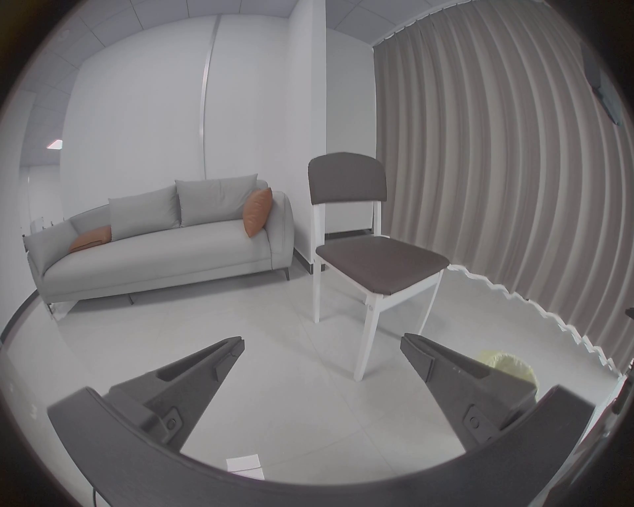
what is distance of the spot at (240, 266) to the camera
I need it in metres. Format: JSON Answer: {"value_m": 1.052}
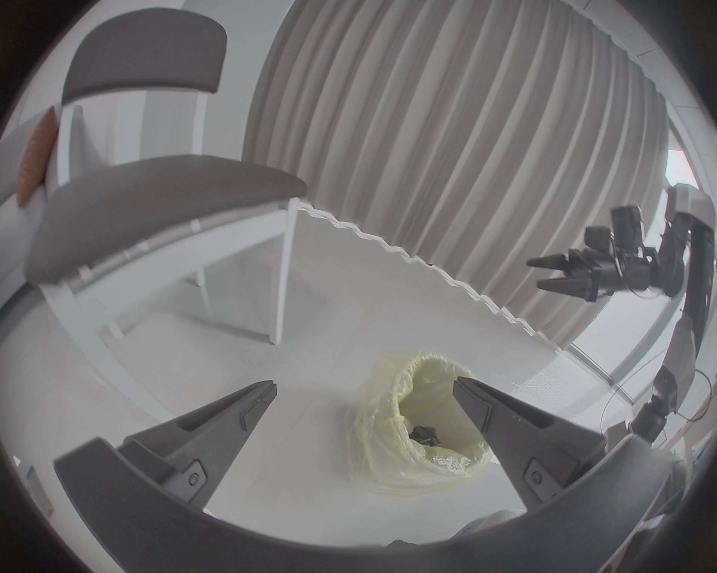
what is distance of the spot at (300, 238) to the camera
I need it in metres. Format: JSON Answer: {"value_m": 1.107}
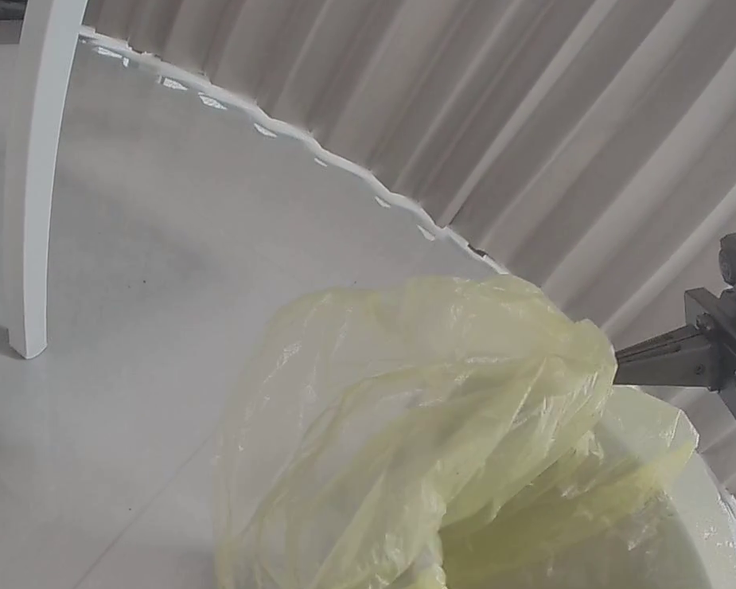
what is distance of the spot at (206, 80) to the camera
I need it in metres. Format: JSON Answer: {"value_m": 1.304}
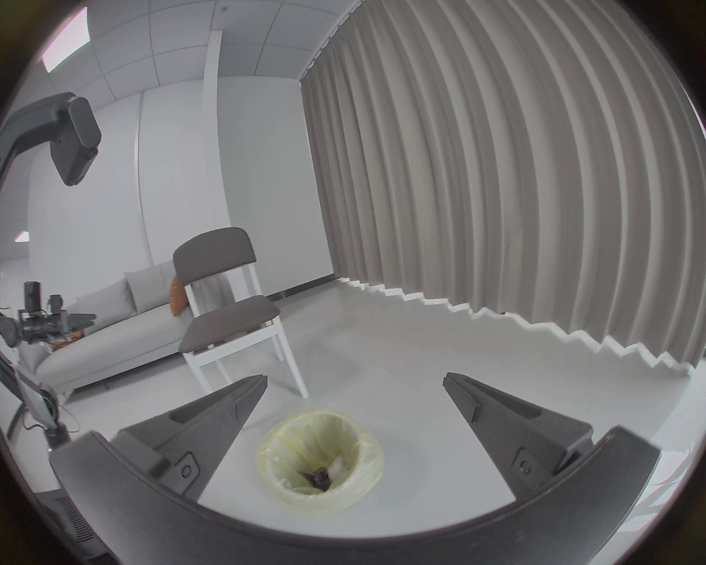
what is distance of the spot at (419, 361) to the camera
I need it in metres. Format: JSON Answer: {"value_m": 0.862}
